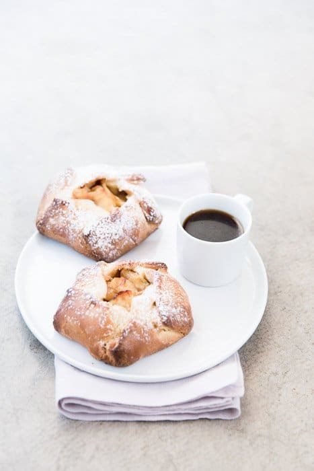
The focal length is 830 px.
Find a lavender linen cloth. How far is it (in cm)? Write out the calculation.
Position in the image: (167, 394)
Edge pixels: (143, 418), (191, 164)
Apparent size = sqrt((191 - 143)**2 + (418 - 164)**2) = 258 px
Physical size ~ 21.2 cm
Distance = focal length * physical size / apparent size = 830 * 21.2 / 258 = 68.2 cm
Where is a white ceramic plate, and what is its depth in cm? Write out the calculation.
Position in the image: (167, 364)
Edge pixels: (15, 289), (259, 319)
Apparent size = sqrt((259 - 15)**2 + (319 - 289)**2) = 246 px
Physical size ~ 22.0 cm
Distance = focal length * physical size / apparent size = 830 * 22.0 / 246 = 74.2 cm
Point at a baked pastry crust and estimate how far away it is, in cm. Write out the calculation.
Position in the image: (124, 310)
Edge pixels: (54, 315), (190, 307)
Apparent size = sqrt((190 - 54)**2 + (315 - 307)**2) = 136 px
Physical size ~ 11.4 cm
Distance = focal length * physical size / apparent size = 830 * 11.4 / 136 = 69.6 cm
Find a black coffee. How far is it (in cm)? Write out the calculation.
Position in the image: (212, 225)
Edge pixels: (183, 222), (243, 229)
Apparent size = sqrt((243 - 183)**2 + (229 - 222)**2) = 60 px
Physical size ~ 5.5 cm
Distance = focal length * physical size / apparent size = 830 * 5.5 / 60 = 76.1 cm
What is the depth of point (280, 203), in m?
0.920
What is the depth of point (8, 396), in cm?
69.2
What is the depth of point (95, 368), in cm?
68.1
